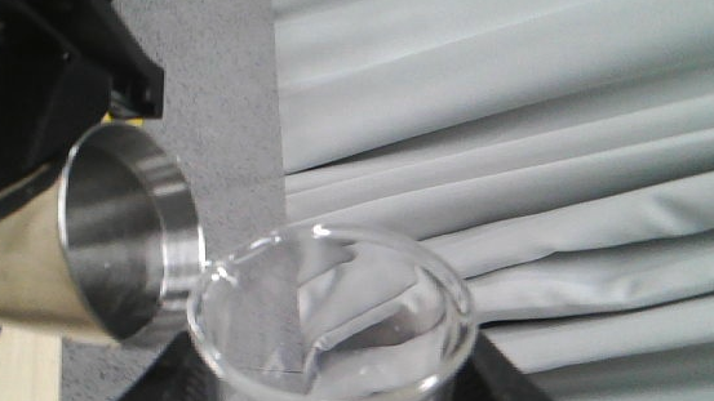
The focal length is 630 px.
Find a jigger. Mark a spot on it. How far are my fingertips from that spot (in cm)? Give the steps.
Where the fingertips would meet: pixel (340, 377), depth ≈ 11.7 cm
Jigger: pixel (87, 250), depth ≈ 13.2 cm
Ahead = object depth − fingertip depth = 13.2 − 11.7 = 1.5 cm
Right of the fingertips ≈ -5.3 cm
Down from the fingertips ≈ -2.2 cm
Total distance = √(ahead² + right² + down²) = √(1.5² + (-5.3)² + (-2.2)²) = 5.9 cm
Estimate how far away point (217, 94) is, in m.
0.564
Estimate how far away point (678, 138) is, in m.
0.531
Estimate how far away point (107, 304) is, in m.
0.135
